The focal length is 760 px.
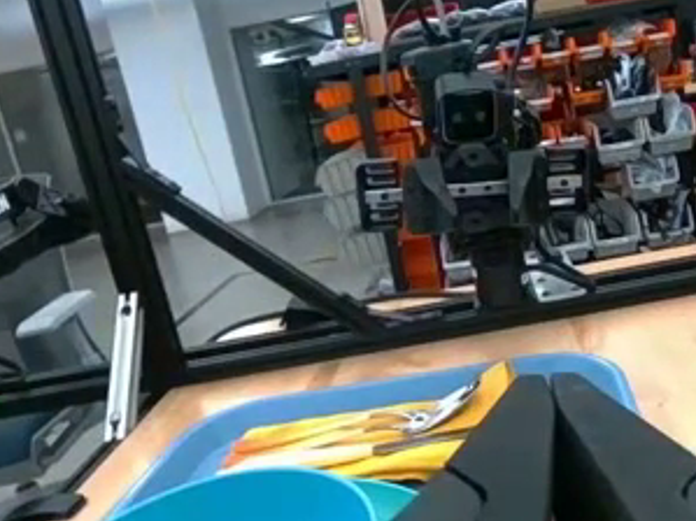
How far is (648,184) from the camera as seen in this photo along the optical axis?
221.3cm

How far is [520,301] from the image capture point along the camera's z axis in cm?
75.1

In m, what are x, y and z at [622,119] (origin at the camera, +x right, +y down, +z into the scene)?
(0.822, -0.422, 2.161)

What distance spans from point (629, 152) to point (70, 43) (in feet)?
5.849

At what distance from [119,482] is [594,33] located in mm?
2035

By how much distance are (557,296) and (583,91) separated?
5.494 feet

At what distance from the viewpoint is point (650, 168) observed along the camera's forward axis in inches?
86.72

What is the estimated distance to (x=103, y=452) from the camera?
68.9cm

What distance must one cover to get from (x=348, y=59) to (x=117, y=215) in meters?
2.145

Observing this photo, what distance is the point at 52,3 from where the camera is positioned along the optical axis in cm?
74.6

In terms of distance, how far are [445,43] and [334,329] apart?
331mm

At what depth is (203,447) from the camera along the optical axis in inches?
24.21

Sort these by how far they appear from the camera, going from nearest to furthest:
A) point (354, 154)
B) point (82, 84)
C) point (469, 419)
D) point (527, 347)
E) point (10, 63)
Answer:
1. point (469, 419)
2. point (527, 347)
3. point (82, 84)
4. point (354, 154)
5. point (10, 63)

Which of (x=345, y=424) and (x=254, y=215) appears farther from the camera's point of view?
(x=254, y=215)

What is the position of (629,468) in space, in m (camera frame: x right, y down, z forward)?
(0.028, 0.021, 0.070)

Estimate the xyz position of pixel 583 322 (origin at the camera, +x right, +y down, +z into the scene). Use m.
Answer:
(0.227, 0.060, 0.702)

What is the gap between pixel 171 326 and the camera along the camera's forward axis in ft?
2.643

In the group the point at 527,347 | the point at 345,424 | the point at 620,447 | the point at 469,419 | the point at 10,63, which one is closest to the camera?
the point at 620,447

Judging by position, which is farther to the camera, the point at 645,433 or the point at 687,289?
the point at 687,289

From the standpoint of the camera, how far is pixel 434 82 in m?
0.602

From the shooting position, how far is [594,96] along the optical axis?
221.4 centimetres

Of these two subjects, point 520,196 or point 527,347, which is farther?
point 527,347
